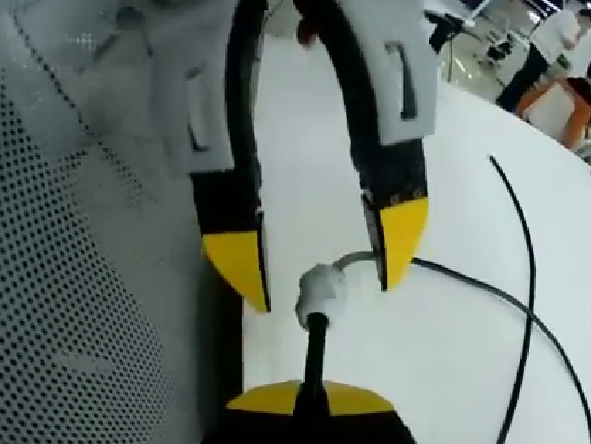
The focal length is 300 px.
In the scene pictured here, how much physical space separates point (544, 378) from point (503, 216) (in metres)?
0.21

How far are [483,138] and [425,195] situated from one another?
1.460ft

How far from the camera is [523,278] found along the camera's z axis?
0.28 metres

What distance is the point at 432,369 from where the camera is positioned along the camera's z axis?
20.1 cm

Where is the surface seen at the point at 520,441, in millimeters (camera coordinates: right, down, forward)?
(220, 211, 169)

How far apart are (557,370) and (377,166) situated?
0.36 m

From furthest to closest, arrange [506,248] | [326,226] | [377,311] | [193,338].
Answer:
[506,248] > [326,226] > [377,311] > [193,338]

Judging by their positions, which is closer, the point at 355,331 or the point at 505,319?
the point at 355,331

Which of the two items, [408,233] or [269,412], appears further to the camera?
[408,233]

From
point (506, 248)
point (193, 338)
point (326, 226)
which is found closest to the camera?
point (193, 338)

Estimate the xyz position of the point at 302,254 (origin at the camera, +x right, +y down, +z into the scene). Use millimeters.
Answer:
(5, 25, 233)

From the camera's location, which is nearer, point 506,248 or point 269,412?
point 269,412

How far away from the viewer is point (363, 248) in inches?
9.78

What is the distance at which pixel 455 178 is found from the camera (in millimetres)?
335

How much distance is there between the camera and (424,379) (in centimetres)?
19.6

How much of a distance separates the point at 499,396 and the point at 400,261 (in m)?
0.22

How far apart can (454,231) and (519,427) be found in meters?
0.22

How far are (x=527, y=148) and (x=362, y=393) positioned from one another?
64.1 cm

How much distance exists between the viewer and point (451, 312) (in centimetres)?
23.3

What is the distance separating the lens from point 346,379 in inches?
7.36

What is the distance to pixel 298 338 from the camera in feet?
0.65

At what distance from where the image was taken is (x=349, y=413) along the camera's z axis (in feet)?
0.25

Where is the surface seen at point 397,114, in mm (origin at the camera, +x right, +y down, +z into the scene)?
(30, -34, 84)
